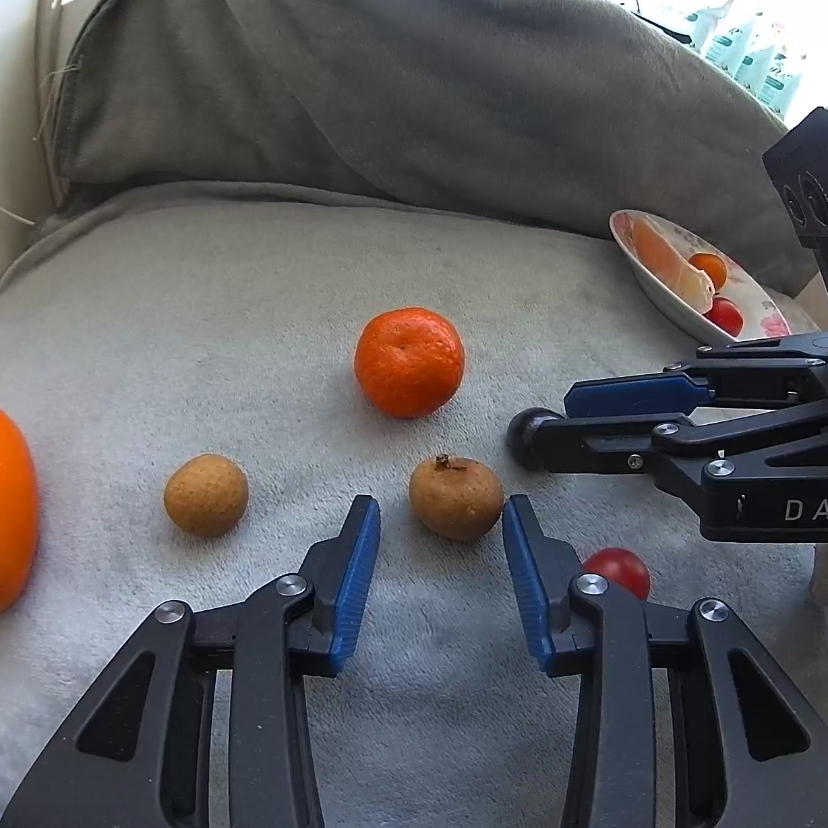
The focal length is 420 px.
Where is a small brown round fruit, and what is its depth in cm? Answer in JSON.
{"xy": [455, 494], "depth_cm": 11.7}
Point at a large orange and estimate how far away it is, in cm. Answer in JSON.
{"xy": [410, 351], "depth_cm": 14.0}
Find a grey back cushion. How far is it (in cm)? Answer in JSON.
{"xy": [305, 68], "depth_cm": 17.9}
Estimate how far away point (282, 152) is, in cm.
22.8
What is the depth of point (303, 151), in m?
0.229
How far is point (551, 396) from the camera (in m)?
0.181
